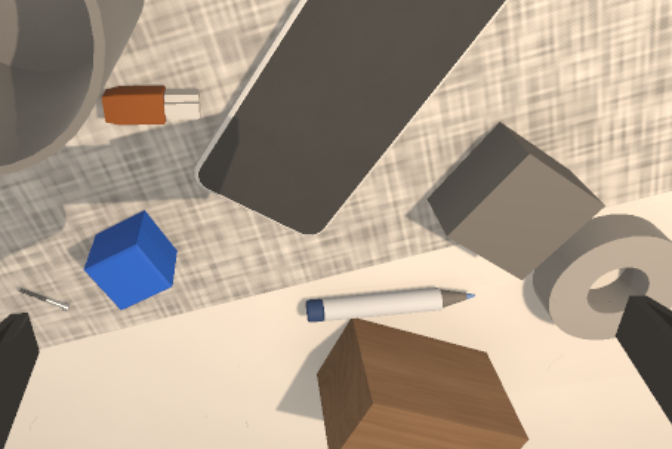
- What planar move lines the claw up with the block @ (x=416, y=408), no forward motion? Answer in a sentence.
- You'd go 2.6 inches right and 6.7 inches down.
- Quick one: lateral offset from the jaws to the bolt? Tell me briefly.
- Probably 5.0 inches left.
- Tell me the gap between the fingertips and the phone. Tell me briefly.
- Close to 6.2 inches.
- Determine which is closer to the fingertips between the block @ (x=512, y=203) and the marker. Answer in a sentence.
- Closest is the block.
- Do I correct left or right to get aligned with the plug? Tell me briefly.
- Left.
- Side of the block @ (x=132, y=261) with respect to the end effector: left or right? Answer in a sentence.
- Pretty sure it's left.
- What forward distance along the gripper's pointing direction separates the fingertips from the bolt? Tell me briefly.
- Around 6.2 inches to go.
